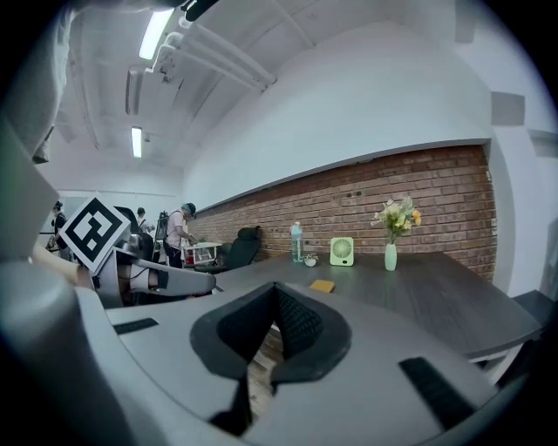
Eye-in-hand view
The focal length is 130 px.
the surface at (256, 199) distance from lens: 1.587 m.
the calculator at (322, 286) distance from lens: 0.460 m.
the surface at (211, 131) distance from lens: 2.384 m.
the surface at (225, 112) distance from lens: 1.979 m.
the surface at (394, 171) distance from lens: 0.709 m.
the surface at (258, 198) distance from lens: 1.568 m.
